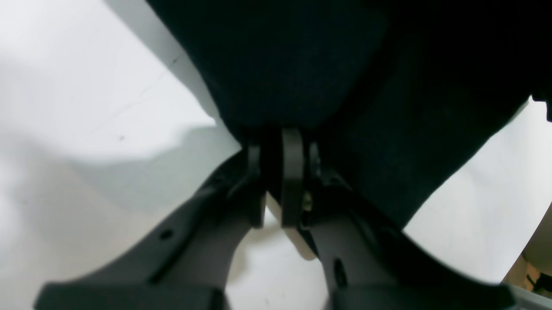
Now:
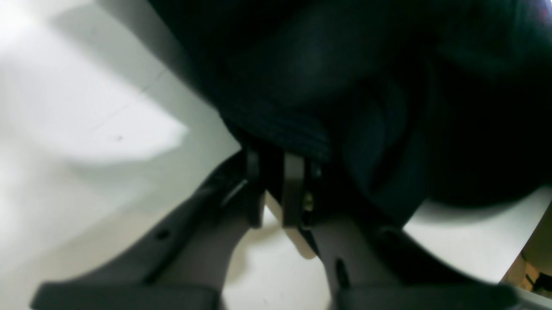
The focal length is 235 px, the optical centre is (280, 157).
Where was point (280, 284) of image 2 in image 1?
[280, 284]
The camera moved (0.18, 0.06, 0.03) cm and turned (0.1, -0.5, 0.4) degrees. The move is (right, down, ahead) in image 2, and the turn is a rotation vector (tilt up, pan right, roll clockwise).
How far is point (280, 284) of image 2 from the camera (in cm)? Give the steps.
Match in image 1: (280, 284)
Lens distortion: small
Without the rotation = (280, 284) rotated by (-0.1, 0.5, -0.4) degrees = (283, 285)
Shift in x = 283 - 280 = 3 px, too small to triangulate
Depth ≈ 12.1 cm
